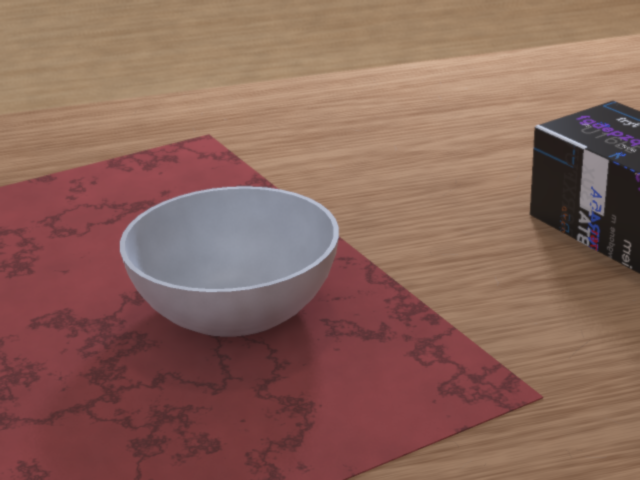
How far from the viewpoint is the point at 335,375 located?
0.65 metres

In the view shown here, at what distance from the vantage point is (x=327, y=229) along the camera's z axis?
0.70m

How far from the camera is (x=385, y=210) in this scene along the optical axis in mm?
821

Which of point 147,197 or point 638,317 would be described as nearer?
point 638,317

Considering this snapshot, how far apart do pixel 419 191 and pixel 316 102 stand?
19.6cm

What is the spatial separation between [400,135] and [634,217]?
0.26m

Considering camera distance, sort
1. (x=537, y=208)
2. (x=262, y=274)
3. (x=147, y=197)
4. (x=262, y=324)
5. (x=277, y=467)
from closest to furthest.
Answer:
(x=277, y=467)
(x=262, y=324)
(x=262, y=274)
(x=537, y=208)
(x=147, y=197)

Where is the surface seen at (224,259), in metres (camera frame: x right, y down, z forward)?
(-0.061, 0.013, 0.741)

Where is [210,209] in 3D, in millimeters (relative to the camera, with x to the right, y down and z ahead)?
(-70, -20, 741)

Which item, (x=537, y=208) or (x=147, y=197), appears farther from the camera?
(x=147, y=197)

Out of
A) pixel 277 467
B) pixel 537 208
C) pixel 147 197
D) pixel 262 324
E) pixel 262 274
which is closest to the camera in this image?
pixel 277 467

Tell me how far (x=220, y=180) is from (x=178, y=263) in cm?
15.6

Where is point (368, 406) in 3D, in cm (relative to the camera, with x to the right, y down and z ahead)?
(2.6, 8.9, 61.9)

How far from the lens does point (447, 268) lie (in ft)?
2.45

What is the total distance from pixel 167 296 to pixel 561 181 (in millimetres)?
284

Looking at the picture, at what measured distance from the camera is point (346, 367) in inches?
25.65

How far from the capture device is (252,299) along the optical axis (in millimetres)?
634

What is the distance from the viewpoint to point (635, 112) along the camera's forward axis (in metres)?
0.79

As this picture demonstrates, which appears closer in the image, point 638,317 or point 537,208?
point 638,317

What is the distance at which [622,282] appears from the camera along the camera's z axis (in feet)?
2.37

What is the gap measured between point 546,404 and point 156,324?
9.37 inches

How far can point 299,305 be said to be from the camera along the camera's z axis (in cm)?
66.2

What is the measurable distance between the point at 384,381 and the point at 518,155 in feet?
1.03
